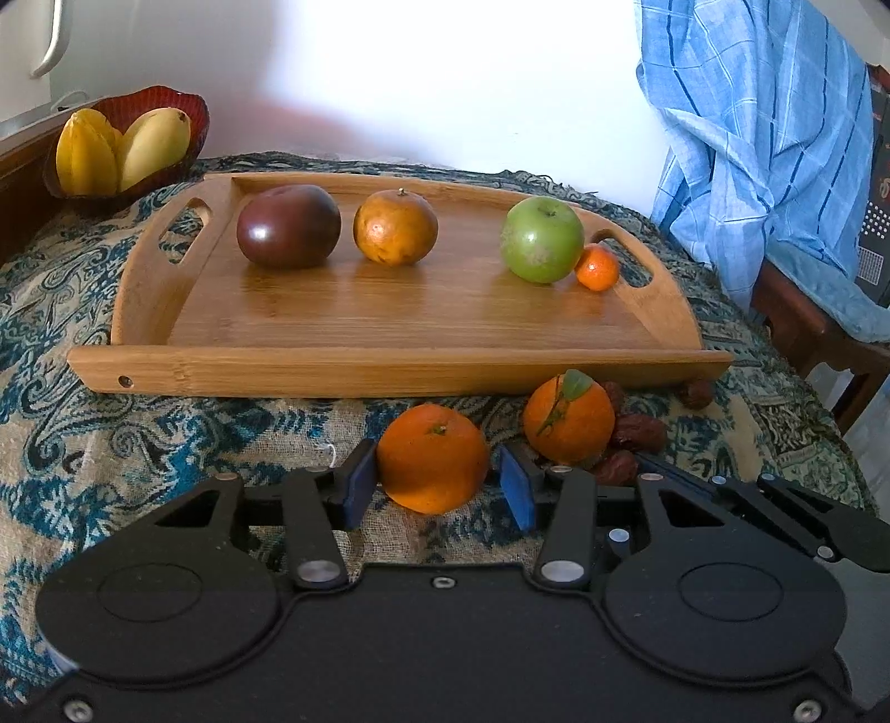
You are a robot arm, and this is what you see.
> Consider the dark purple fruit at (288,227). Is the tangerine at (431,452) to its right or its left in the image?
Right.
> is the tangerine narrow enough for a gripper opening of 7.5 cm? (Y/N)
Y.
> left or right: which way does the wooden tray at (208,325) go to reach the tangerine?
Right.
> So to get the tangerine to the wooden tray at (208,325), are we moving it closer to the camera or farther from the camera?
Farther.
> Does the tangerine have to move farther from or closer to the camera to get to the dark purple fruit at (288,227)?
Farther.
